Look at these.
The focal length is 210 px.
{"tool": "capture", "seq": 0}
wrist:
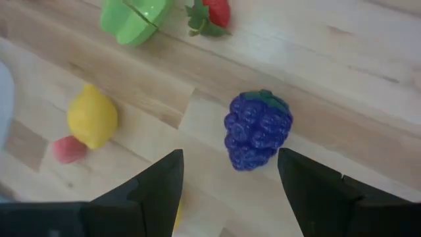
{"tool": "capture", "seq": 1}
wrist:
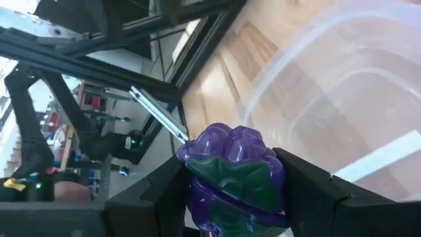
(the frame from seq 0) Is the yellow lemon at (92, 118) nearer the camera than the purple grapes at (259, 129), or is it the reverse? The nearer one is the purple grapes.
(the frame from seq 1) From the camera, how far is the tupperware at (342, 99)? 18.6 cm from the camera.
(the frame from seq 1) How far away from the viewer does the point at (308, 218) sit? Close to 7.5 cm.
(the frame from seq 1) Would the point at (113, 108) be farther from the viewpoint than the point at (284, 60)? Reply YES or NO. YES
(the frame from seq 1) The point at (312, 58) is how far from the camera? Roughly 22.0 cm.
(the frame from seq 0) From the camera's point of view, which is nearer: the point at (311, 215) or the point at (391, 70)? The closer one is the point at (311, 215).
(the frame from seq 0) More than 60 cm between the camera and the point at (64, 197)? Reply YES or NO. NO
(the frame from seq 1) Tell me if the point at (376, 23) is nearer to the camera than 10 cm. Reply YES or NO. NO
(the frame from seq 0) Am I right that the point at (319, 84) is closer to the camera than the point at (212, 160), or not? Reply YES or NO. YES
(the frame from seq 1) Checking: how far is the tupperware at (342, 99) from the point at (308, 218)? My estimate is 14.7 cm.
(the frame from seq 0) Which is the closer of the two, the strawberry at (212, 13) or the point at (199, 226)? the strawberry at (212, 13)
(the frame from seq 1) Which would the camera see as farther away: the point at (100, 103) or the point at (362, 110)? My answer is the point at (100, 103).
